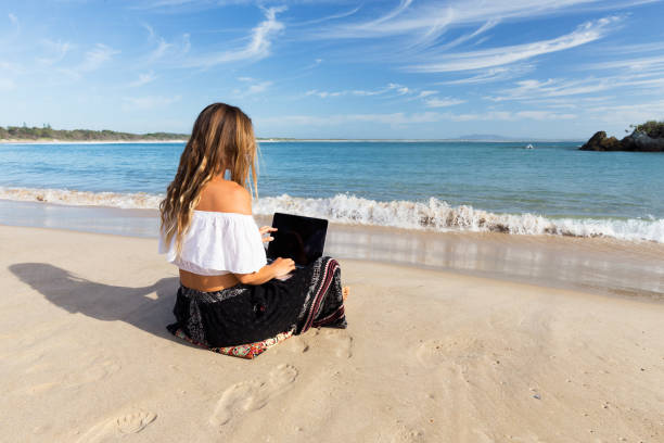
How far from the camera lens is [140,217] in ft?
30.5

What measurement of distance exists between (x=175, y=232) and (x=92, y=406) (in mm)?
1115

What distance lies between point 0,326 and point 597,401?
457 cm

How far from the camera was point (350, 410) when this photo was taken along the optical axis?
7.26ft

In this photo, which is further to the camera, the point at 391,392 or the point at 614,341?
the point at 614,341

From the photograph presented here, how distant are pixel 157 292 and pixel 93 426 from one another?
7.32 feet

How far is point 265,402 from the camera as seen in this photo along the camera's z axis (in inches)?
89.2

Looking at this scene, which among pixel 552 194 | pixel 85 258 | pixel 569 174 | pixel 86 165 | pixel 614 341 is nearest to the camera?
pixel 614 341

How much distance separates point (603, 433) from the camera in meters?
2.09

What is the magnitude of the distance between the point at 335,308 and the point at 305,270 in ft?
1.72

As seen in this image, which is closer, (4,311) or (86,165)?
(4,311)

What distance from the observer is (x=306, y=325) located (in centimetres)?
305

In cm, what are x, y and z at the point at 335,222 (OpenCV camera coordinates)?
(9, 1, 920)

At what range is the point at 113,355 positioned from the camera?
9.07ft

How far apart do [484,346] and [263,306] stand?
1.83 m

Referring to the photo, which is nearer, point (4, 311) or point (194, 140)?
point (194, 140)

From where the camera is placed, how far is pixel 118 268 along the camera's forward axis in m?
4.88

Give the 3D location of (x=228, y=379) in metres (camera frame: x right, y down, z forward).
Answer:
(-0.69, 1.06, 2.49)

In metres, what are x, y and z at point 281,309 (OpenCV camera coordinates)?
(-0.38, 0.66, 2.79)

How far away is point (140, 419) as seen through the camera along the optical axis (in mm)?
2092

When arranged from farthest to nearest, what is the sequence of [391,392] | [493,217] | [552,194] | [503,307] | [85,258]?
[552,194] → [493,217] → [85,258] → [503,307] → [391,392]

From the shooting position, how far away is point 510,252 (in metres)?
6.57

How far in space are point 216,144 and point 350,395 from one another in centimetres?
185
